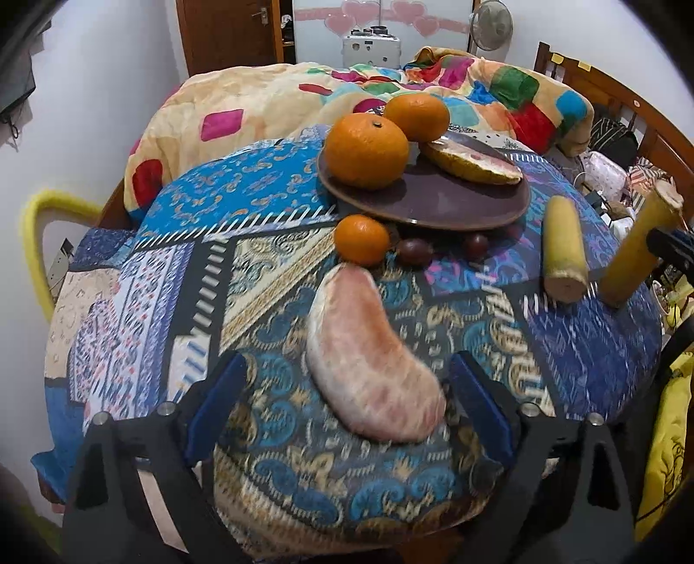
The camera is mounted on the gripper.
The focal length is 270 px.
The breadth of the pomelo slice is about 4.4 cm.
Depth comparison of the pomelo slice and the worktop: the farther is the worktop.
